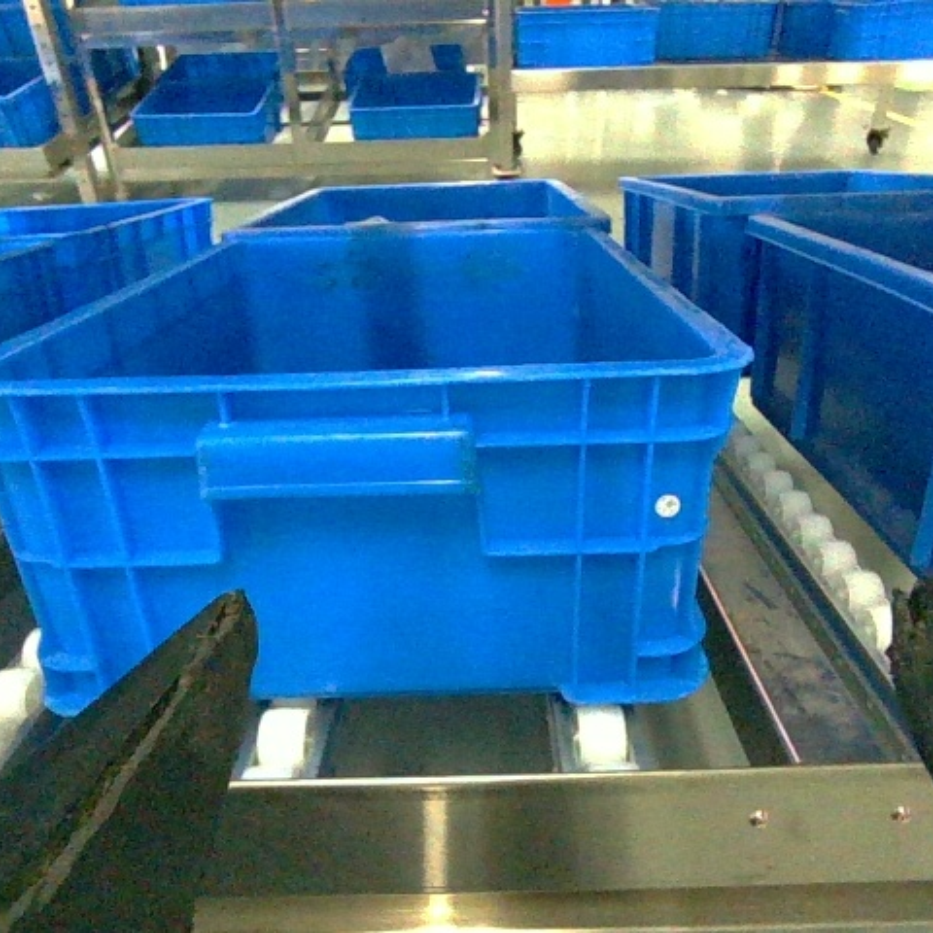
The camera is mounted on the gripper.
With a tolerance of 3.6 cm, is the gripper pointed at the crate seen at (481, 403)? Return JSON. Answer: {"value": false}
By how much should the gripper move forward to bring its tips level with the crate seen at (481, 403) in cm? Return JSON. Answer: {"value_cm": 18.9}
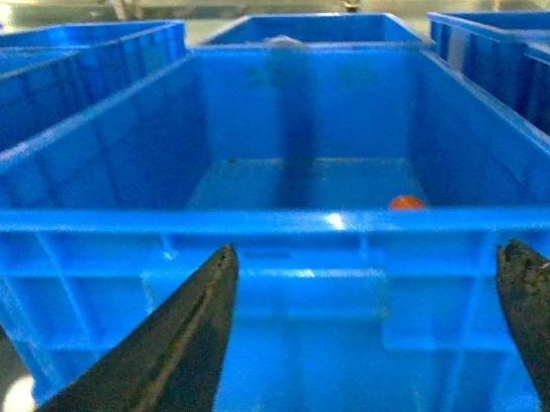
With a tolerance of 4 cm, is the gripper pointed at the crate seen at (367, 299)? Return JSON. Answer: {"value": false}
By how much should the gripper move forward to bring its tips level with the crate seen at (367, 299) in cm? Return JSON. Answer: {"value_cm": 4.9}
